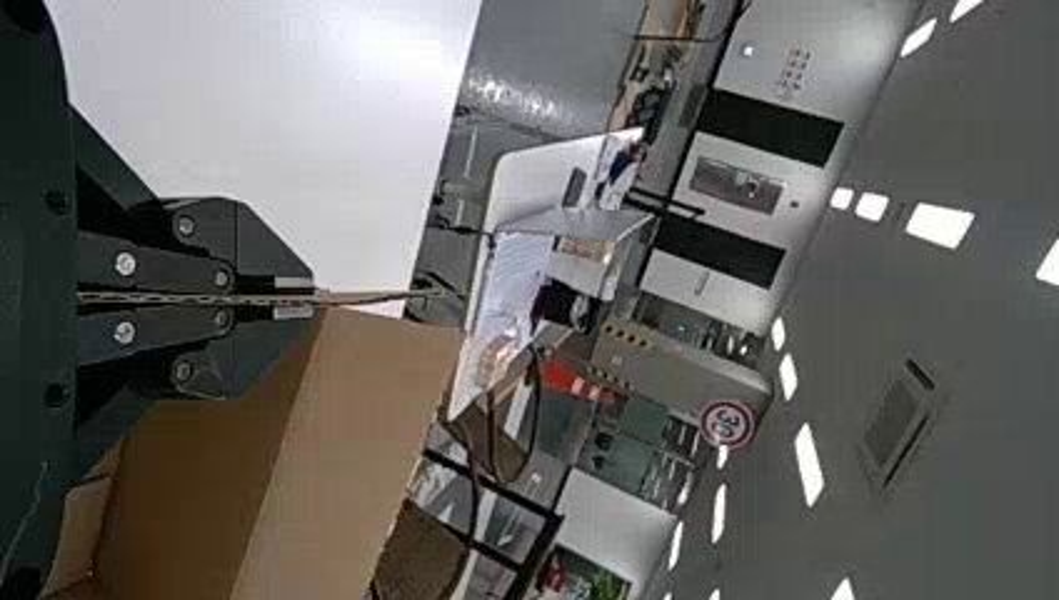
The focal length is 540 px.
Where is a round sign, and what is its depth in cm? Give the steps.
Location: (725, 418)
Edge pixels: (703, 425), (753, 425)
Size in the image = 753 - 703 = 50 px
Real size ≈ 41.9 cm
Depth = focal length · real size / size in the image = 540 · 41.9 / 50 = 452.5 cm
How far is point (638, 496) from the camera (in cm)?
1094.7
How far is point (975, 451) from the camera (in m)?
2.837
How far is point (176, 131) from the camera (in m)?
0.279
